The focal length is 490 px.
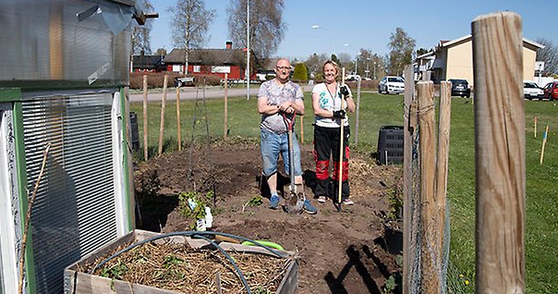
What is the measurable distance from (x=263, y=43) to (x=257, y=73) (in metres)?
14.3

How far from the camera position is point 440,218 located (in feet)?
8.81

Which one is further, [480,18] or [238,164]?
[238,164]

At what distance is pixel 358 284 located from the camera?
4.27 meters

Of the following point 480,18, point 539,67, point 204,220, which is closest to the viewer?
point 480,18

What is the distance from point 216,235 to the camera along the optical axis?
3775 mm

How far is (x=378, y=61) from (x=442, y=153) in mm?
68301

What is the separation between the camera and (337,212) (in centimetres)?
635

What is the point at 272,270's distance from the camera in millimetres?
3442

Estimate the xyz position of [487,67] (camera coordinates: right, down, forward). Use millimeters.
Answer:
(479, -184, 1136)

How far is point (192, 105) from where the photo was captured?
2161cm

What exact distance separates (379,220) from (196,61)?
177ft

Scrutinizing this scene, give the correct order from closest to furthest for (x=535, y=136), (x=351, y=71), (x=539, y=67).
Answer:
(x=535, y=136) → (x=539, y=67) → (x=351, y=71)

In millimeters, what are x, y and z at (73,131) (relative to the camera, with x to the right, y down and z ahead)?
(-1449, -107, 3445)

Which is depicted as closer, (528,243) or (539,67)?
(528,243)

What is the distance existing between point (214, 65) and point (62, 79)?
60740 millimetres

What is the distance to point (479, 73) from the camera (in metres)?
1.16

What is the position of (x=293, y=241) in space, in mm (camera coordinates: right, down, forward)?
(150, 996, 5150)

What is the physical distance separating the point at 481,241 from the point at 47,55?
2.81 meters

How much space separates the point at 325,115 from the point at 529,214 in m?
2.97

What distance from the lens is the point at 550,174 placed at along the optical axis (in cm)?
914

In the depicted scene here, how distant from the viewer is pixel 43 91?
10.1 feet

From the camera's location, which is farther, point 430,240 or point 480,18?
point 430,240
